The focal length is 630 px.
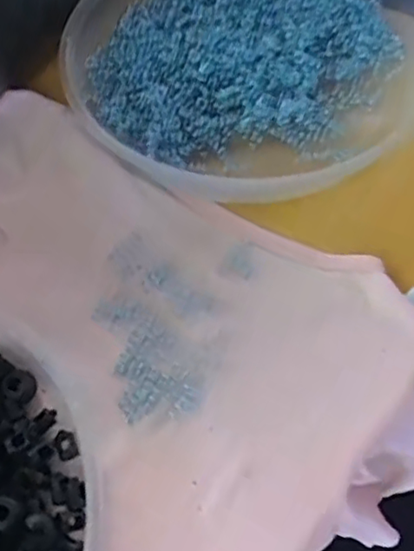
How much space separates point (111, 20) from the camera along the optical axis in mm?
436

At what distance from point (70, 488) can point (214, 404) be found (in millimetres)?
81

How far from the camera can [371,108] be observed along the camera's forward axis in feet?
1.32

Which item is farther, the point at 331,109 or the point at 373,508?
the point at 331,109

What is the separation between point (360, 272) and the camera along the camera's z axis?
1.134 ft

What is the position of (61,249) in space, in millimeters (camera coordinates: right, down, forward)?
(-86, -15, 372)

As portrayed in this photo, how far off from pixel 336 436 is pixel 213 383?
0.219ft

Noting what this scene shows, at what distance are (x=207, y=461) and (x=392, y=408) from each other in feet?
0.32

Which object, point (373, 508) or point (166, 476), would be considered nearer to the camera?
point (166, 476)

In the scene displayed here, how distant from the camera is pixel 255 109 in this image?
392 millimetres

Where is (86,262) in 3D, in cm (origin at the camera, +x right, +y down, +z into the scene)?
(-7.0, -0.8, 36.7)

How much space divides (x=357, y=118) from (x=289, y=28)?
75 millimetres

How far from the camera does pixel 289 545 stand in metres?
0.29

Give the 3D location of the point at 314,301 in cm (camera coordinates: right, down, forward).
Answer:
(5.9, 1.4, 34.5)

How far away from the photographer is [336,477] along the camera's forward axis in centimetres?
30.4

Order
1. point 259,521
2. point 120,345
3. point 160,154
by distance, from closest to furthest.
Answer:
point 259,521
point 120,345
point 160,154

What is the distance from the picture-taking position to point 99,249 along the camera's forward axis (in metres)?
0.37

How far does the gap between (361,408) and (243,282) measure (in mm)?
91

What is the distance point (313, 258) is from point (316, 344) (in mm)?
53

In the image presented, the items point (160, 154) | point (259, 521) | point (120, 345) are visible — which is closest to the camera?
point (259, 521)

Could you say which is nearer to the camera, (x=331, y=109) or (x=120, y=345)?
(x=120, y=345)

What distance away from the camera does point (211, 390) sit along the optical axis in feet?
1.07

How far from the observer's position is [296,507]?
299mm
